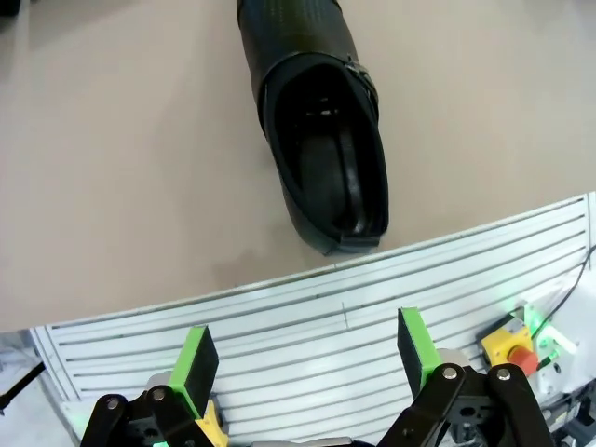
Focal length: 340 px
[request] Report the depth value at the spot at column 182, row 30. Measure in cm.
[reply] 25.0 centimeters or so.
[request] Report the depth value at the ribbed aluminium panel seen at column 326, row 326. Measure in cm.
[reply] 45.3 centimeters or so.
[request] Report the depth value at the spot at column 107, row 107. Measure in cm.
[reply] 25.7 centimeters or so.
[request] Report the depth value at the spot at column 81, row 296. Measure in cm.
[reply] 28.5 centimeters or so.
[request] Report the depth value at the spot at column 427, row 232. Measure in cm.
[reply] 29.8 centimeters or so.
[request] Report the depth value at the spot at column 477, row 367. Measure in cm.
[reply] 48.5 centimeters or so.
